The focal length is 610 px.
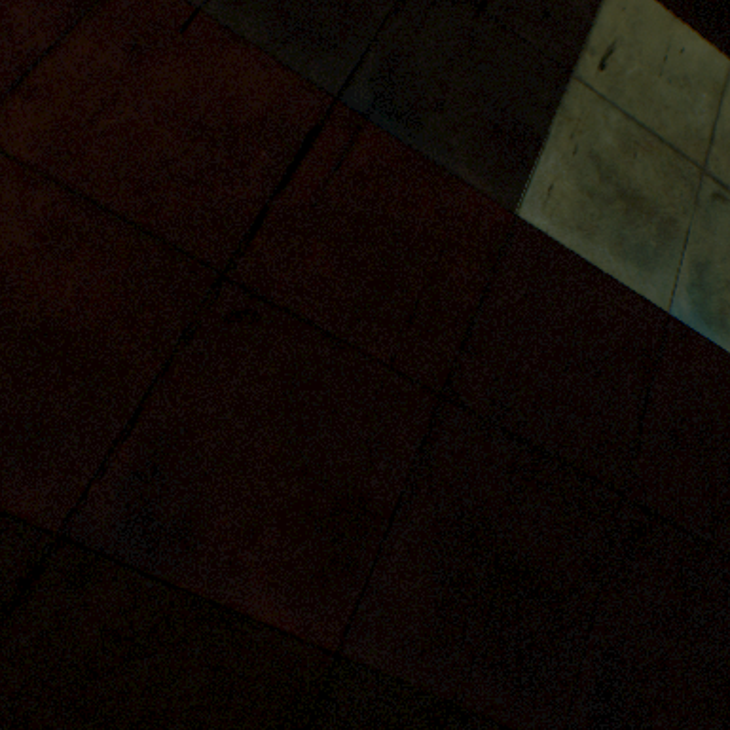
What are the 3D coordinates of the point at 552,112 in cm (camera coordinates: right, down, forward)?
(153, -204, 457)

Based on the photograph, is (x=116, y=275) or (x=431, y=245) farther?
(x=431, y=245)

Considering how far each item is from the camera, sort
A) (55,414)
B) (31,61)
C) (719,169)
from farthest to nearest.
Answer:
(719,169), (31,61), (55,414)

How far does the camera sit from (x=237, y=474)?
345cm

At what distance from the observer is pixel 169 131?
363cm

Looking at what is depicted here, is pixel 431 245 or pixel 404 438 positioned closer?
pixel 404 438

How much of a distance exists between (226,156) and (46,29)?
1221 mm

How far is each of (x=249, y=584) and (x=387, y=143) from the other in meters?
2.85

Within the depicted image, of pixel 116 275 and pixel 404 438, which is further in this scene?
pixel 404 438

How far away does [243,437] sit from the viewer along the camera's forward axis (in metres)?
3.49

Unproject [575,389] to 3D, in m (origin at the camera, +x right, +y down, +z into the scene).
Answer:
(1.49, 0.16, 4.19)

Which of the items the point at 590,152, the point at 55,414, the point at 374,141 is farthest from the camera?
the point at 590,152

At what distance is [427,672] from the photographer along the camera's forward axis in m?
3.59

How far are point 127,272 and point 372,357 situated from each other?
147cm

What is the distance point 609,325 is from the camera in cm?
438

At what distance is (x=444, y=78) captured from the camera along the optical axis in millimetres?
4301

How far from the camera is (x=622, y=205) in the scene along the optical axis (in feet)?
15.2

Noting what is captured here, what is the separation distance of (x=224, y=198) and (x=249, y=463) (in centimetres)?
156

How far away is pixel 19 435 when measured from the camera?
10.5 ft

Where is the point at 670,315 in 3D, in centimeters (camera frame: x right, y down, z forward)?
(242, -39, 458)

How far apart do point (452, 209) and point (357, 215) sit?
2.33ft

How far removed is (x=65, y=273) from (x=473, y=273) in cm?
245

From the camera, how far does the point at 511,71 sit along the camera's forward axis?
451 cm
